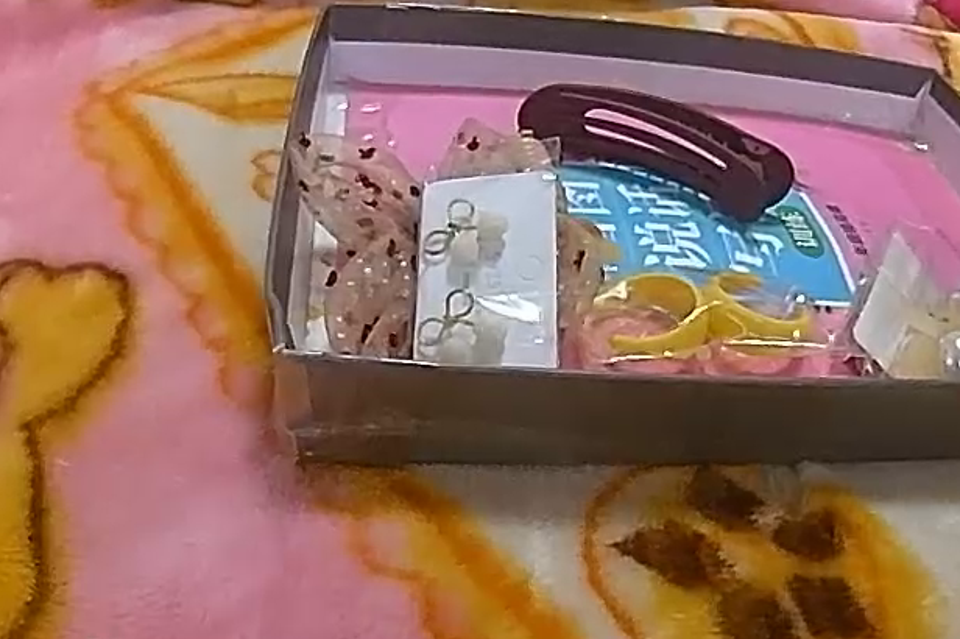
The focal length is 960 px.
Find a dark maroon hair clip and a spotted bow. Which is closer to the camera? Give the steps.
Dark maroon hair clip: pixel (660, 144), depth ≈ 36.6 cm
Spotted bow: pixel (363, 237), depth ≈ 28.2 cm
Comparison: 28.2 < 36.6
Closer to the camera: spotted bow
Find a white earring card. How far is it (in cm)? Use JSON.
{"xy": [483, 257], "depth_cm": 26.8}
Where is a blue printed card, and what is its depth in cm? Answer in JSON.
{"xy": [714, 245], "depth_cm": 34.8}
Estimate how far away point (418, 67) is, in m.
0.407
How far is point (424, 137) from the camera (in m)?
0.376
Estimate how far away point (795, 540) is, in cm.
25.3
